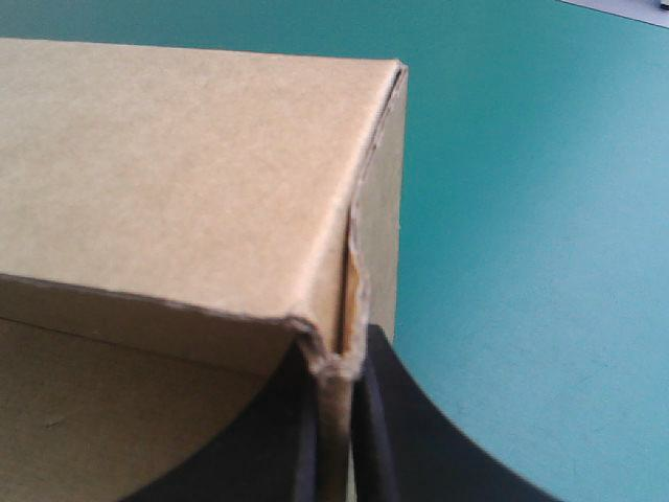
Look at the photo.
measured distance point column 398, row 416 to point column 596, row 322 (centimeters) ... 22.6
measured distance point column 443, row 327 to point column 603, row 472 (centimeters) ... 9.4
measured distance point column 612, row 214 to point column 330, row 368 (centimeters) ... 27.5
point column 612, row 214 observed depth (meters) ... 0.309
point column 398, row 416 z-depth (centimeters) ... 8.1
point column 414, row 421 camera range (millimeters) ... 80
